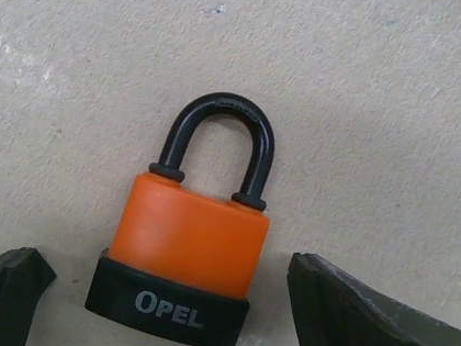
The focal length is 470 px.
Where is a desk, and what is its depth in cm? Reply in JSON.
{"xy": [428, 51], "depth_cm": 14.9}
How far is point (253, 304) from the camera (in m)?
0.157
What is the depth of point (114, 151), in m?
0.149
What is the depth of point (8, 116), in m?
0.146
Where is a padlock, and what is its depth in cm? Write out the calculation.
Pixel: (181, 247)
Opposite edges: (157, 336), (234, 94)
Size in the image = √((234 - 157)² + (336 - 94)²) = 254 px
Actual size ≈ 7.2 cm
Distance from the camera = focal length · actual size / size in the image = 470 · 7.2 / 254 = 13.3 cm
